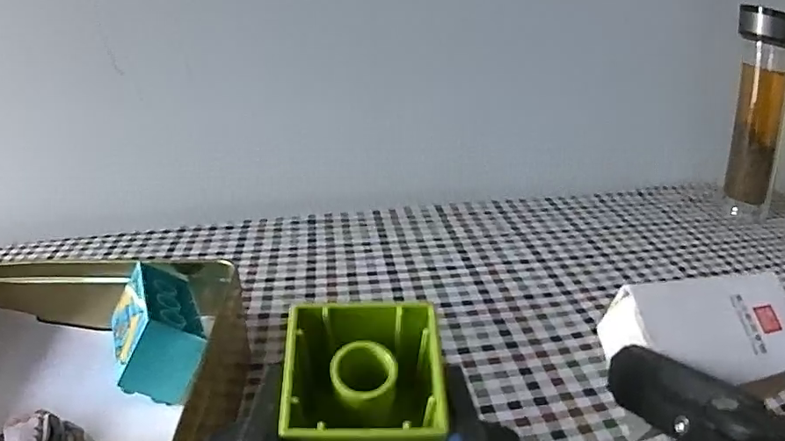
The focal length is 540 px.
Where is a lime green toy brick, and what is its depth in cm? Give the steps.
Location: (365, 401)
Edges: (281, 398), (445, 398)
Span in the image = 445 - 281 = 164 px
True span ≈ 3.2 cm
Depth = focal length × true span / span in the image = 540 × 3.2 / 164 = 10.5 cm
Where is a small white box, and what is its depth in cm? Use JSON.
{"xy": [736, 329], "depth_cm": 14.0}
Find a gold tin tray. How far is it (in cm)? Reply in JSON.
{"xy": [91, 282], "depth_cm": 27.2}
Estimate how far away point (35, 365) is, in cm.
24.7
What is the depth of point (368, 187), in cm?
47.3
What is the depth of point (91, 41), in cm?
38.3
